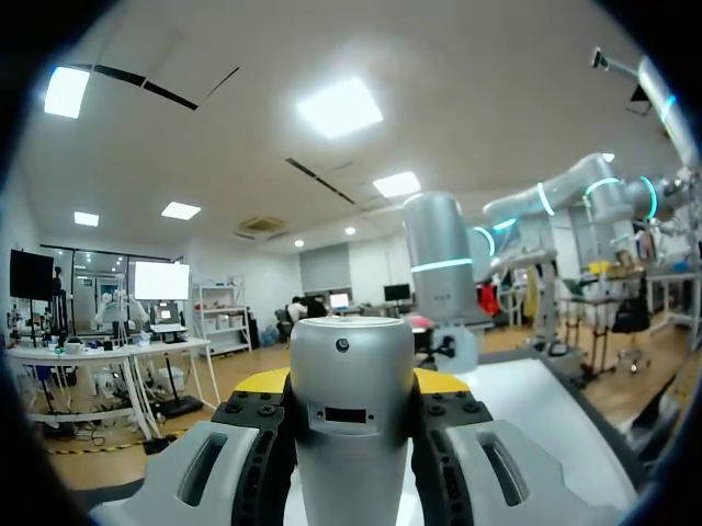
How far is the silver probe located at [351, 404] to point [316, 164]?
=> 291 cm
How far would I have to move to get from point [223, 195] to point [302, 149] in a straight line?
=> 150 cm
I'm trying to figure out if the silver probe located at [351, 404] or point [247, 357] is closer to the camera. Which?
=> The silver probe located at [351, 404]
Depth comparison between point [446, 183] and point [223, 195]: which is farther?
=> Point [446, 183]
